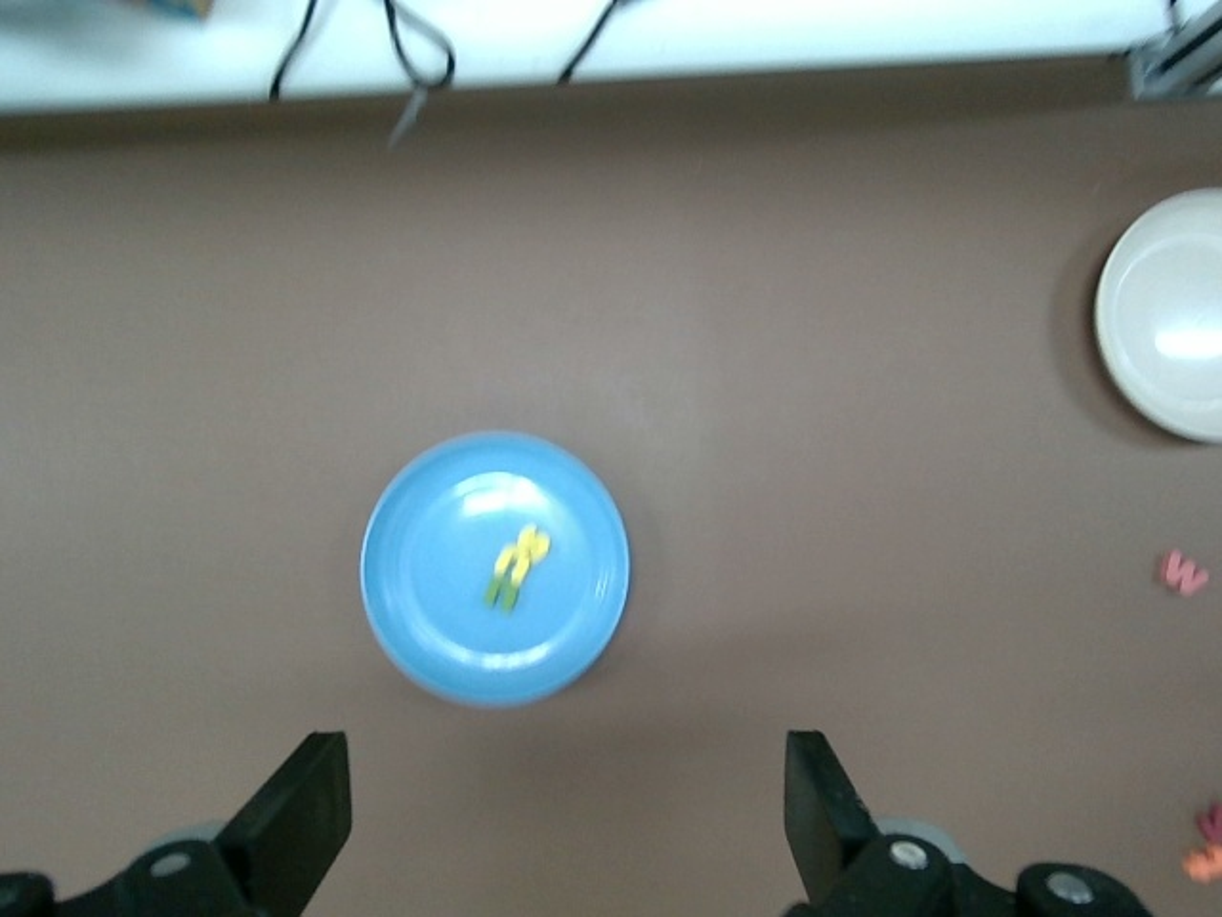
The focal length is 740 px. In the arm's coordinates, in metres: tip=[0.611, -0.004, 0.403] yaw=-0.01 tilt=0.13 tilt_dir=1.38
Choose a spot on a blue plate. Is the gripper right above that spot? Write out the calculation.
Blue plate: at (455, 514)
Spot straight below the gripper: (593, 568)
Error right in the picture ~ -0.104 m
Error up in the picture ~ 0.043 m
Picture right, in the arm's axes = (cos(yaw), sin(yaw)) = (cos(-0.01), sin(-0.01)) = (1.000, -0.010)
Picture up, in the arm's axes = (-sin(yaw), cos(yaw)) = (0.010, 1.000)
Move = error right * picture right + error up * picture up = -0.104 * (1.000, -0.010) + 0.043 * (0.010, 1.000) = (-0.104, 0.044) m
Goal = tip + move = (0.611, -0.004) + (-0.104, 0.044) = (0.507, 0.040) m
Length of the move = sqrt((-0.104)**2 + 0.044**2) = 0.113 m
Lined up (within 0.02 m)? 0.113 >= 0.02, so no
